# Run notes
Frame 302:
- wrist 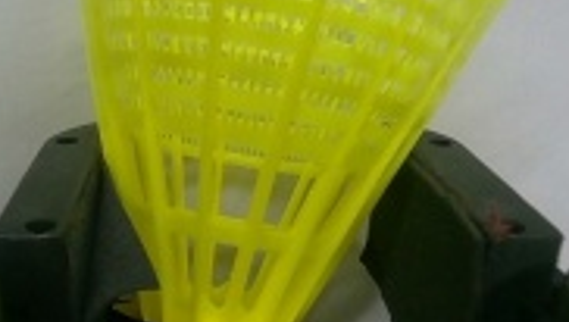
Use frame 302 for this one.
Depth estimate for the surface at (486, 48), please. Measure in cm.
12.8 cm.
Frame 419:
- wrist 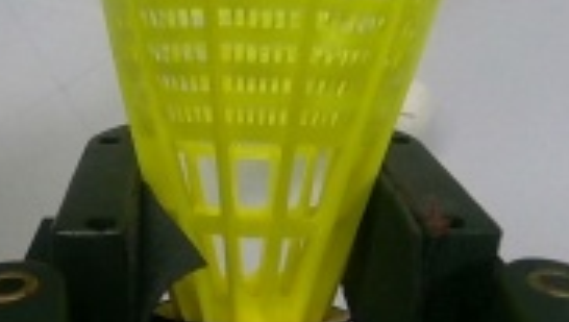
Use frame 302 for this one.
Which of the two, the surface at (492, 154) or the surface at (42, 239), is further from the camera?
The surface at (492, 154).
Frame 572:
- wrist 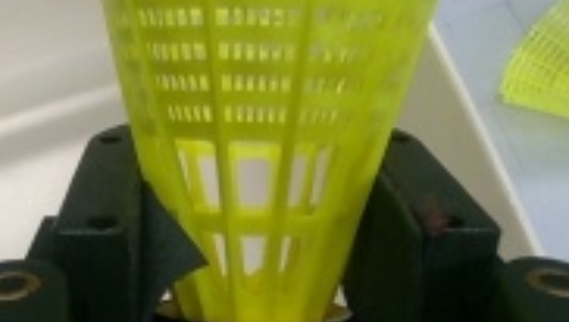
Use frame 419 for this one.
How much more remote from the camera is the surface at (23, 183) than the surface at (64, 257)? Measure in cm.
16.4 cm.
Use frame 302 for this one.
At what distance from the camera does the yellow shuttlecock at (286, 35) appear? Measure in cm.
7.8 cm.
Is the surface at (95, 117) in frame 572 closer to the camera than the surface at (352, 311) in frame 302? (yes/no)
No.
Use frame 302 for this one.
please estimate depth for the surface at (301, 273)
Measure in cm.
8.3 cm.
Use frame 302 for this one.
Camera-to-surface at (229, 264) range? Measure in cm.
8.3 cm.
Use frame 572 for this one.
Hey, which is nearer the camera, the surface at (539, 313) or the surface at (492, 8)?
The surface at (539, 313).
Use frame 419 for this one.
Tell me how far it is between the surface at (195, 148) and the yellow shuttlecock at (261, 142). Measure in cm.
0.8 cm.
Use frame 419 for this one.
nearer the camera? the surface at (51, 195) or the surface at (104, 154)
The surface at (104, 154).
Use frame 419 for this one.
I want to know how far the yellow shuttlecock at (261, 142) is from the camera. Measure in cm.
8.5 cm.
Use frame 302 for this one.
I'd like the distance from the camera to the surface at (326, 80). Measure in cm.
7.9 cm.
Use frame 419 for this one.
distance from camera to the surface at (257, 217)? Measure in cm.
8.9 cm.
